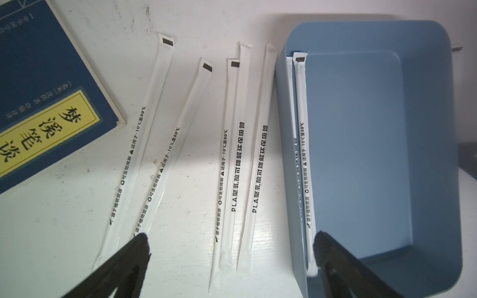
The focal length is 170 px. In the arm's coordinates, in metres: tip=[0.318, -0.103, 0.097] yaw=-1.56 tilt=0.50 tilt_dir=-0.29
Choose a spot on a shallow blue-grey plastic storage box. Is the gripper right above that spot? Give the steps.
Shallow blue-grey plastic storage box: at (380, 93)
Going straight down, the gripper lands at: (223, 197)
Offset right in the image ~ 0.194 m
Offset up in the image ~ 0.113 m
Image right, in the arm's axes = (cos(yaw), sin(yaw)) = (cos(-1.56), sin(-1.56)) = (0.011, -1.000)
Image up, in the arm's axes = (-sin(yaw), cos(yaw)) = (1.000, 0.011)
Move = offset right * image right + offset up * image up = 0.194 * (0.011, -1.000) + 0.113 * (1.000, 0.011) = (0.115, -0.193) m
New position = tip + move = (0.318, -0.103) + (0.115, -0.193) = (0.433, -0.296) m
Length of the move = sqrt(0.115**2 + (-0.193)**2) = 0.225 m
Lined up (within 0.02 m)? 0.225 >= 0.02, so no
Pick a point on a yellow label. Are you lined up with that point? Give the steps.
Yellow label: at (42, 131)
Going straight down, the gripper lands at: (223, 197)
Offset right in the image ~ -0.160 m
Offset up in the image ~ 0.064 m
Image right, in the arm's axes = (cos(yaw), sin(yaw)) = (cos(-1.56), sin(-1.56)) = (0.011, -1.000)
Image up, in the arm's axes = (-sin(yaw), cos(yaw)) = (1.000, 0.011)
Move = offset right * image right + offset up * image up = -0.160 * (0.011, -1.000) + 0.064 * (1.000, 0.011) = (0.062, 0.161) m
New position = tip + move = (0.318, -0.103) + (0.062, 0.161) = (0.380, 0.058) m
Length of the move = sqrt(0.062**2 + 0.161**2) = 0.173 m
Lined up (within 0.02 m)? 0.173 >= 0.02, so no
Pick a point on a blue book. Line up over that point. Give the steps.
Blue book: at (58, 111)
Going straight down, the gripper lands at: (223, 197)
Offset right in the image ~ -0.147 m
Offset up in the image ~ 0.082 m
Image right, in the arm's axes = (cos(yaw), sin(yaw)) = (cos(-1.56), sin(-1.56)) = (0.011, -1.000)
Image up, in the arm's axes = (-sin(yaw), cos(yaw)) = (1.000, 0.011)
Move = offset right * image right + offset up * image up = -0.147 * (0.011, -1.000) + 0.082 * (1.000, 0.011) = (0.080, 0.148) m
New position = tip + move = (0.318, -0.103) + (0.080, 0.148) = (0.398, 0.045) m
Length of the move = sqrt(0.080**2 + 0.148**2) = 0.168 m
Lined up to begin with (within 0.02 m)? 0.168 >= 0.02, so no
